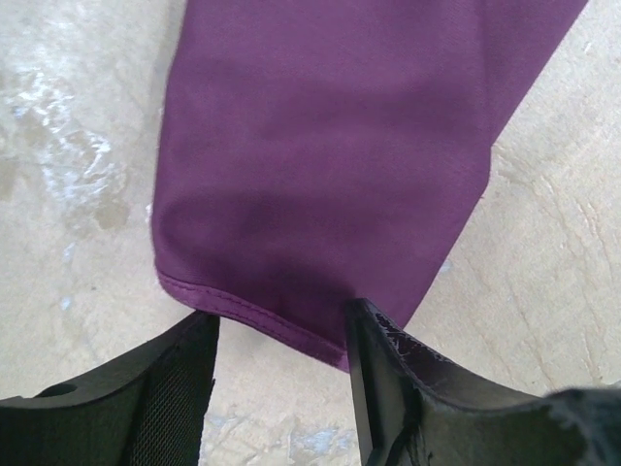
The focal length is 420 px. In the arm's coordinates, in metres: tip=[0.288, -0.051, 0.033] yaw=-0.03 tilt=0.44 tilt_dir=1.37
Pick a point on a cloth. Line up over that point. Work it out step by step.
Cloth: at (343, 101)
Spot straight below the gripper: (288, 301)
Offset right in the image ≈ 0.019 m
Offset up in the image ≈ 0.069 m
Image right, in the arm's axes = (cos(yaw), sin(yaw)) = (cos(-0.03), sin(-0.03)) = (1.000, -0.030)
Image up, in the arm's axes = (-sin(yaw), cos(yaw)) = (0.030, 1.000)
Move = offset right × image right + offset up × image up = 0.019 × (1.000, -0.030) + 0.069 × (0.030, 1.000) = (0.021, 0.068) m
Goal = tip + move = (0.288, -0.051) + (0.021, 0.068) = (0.309, 0.017) m
Length of the move = √(0.021² + 0.068²) = 0.071 m
Lined up before the move (within 0.02 m)? 0.071 ≥ 0.02, so no
